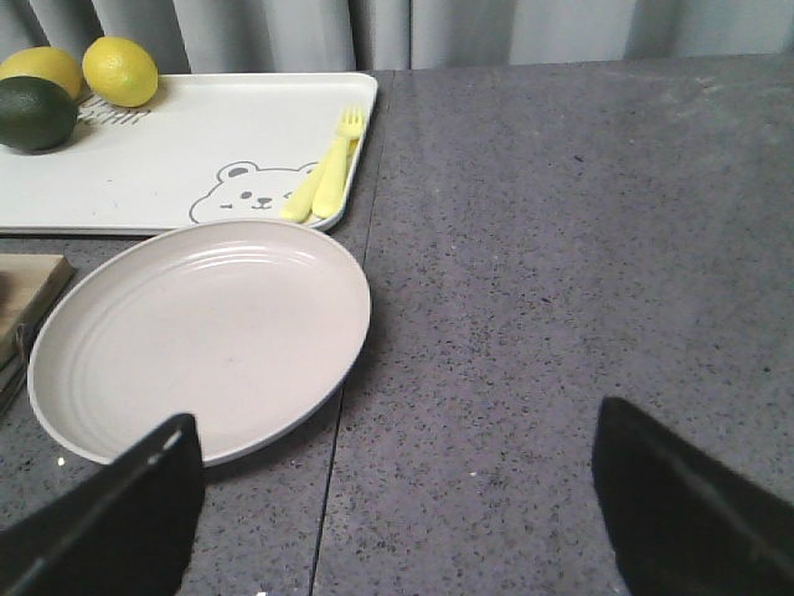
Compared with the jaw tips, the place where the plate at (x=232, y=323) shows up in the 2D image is higher.
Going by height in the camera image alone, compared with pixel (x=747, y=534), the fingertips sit higher.
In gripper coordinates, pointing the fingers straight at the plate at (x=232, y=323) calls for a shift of 11.0 cm left and 9.3 cm down.
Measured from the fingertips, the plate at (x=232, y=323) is 30.3 cm away.
